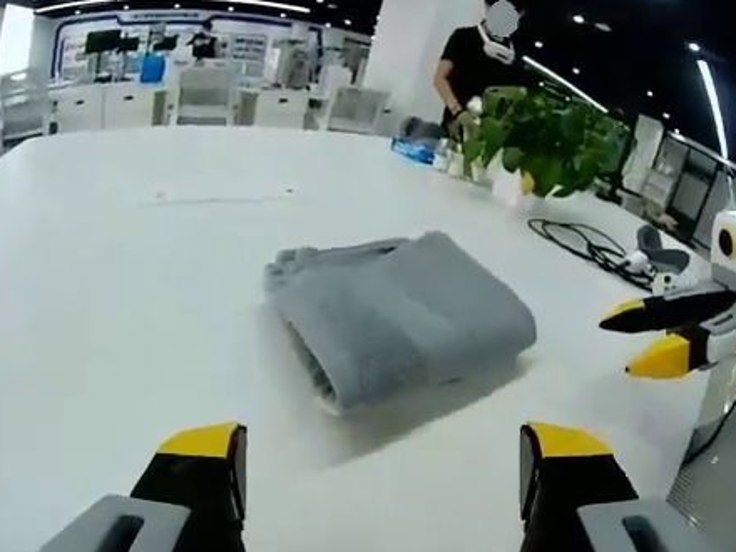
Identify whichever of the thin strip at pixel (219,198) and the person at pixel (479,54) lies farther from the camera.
person
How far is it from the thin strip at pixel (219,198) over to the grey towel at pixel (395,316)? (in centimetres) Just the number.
34.7
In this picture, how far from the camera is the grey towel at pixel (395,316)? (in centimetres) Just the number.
23.6
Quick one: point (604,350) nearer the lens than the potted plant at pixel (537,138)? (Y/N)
Y
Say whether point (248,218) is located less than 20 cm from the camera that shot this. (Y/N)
N
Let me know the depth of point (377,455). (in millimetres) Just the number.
188
